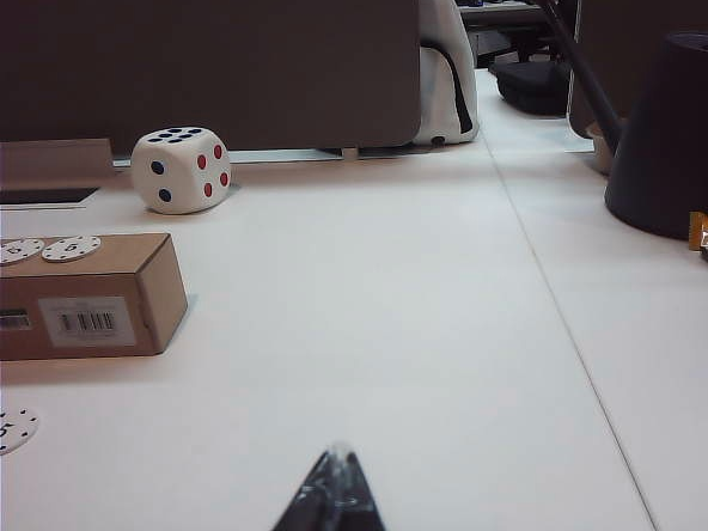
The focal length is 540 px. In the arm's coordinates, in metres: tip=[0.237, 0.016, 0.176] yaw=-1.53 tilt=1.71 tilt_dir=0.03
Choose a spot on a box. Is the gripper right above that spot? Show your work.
Box: at (110, 303)
Going straight down, the gripper lands: below the picture
Offset right in the picture ≈ -0.191 m
Offset up in the picture ≈ 0.246 m
Picture right, in the arm's axes = (cos(yaw), sin(yaw)) = (cos(-1.53), sin(-1.53)) = (0.041, -0.999)
Picture up, in the arm's axes = (-sin(yaw), cos(yaw)) = (0.999, 0.041)
Move = offset right × picture right + offset up × picture up = -0.191 × (0.041, -0.999) + 0.246 × (0.999, 0.041) = (0.238, 0.201) m
Goal = tip + move = (0.237, 0.016) + (0.238, 0.201) = (0.475, 0.217) m
Length of the move = √(0.238² + 0.201²) = 0.312 m
Lined up (within 0.02 m)? 0.312 ≥ 0.02, so no
